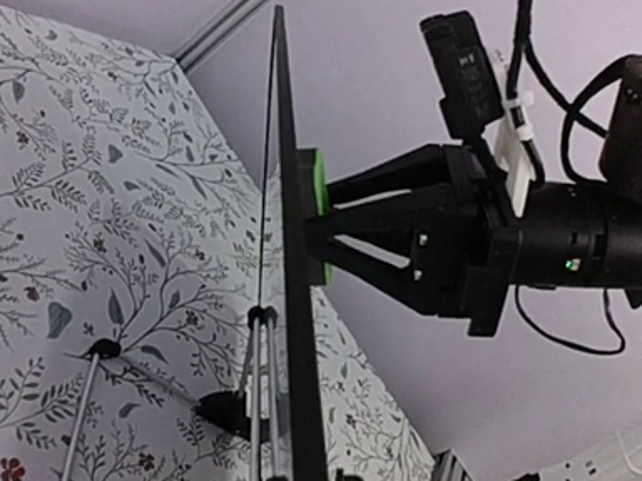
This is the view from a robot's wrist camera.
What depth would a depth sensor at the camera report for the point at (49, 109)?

48.3 cm.

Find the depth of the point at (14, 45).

48.3 cm.

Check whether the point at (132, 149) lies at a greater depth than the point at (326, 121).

No.

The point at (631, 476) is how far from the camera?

47.6 cm.

